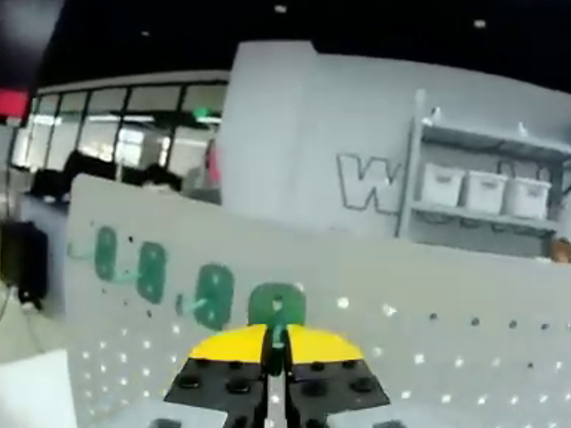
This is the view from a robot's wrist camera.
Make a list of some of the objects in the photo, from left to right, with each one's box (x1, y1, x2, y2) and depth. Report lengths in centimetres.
- black chair: [28, 169, 68, 199]; 215.2 cm
- black chair: [62, 150, 117, 193]; 236.3 cm
- white storage bin: [421, 163, 465, 207]; 181.8 cm
- white storage bin: [464, 171, 507, 214]; 171.8 cm
- white storage bin: [504, 177, 552, 220]; 155.4 cm

